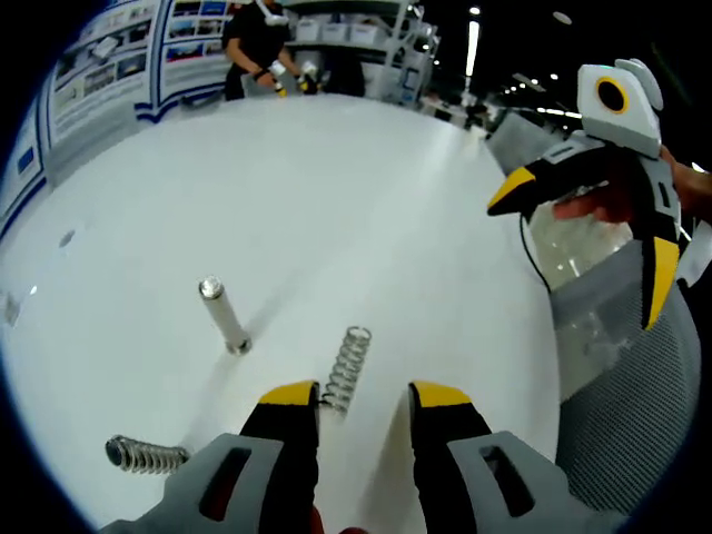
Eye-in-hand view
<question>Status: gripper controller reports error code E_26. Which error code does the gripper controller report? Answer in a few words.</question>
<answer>E_26</answer>
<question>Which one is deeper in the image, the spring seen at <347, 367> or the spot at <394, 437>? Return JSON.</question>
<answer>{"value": "spring seen at <347, 367>"}</answer>
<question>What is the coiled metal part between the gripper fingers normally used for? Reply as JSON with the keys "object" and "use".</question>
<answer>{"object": "spring", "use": "storing energy and pushing or pulling parts back into place"}</answer>
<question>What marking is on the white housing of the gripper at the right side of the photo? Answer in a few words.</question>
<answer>A yellow ring around a dark circle</answer>
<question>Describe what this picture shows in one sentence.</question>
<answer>A gripper with yellow-tipped black fingers reaches toward small metal parts, including a coil spring, on a white table, while a second gripper is held at the right and a person stands in the background.</answer>
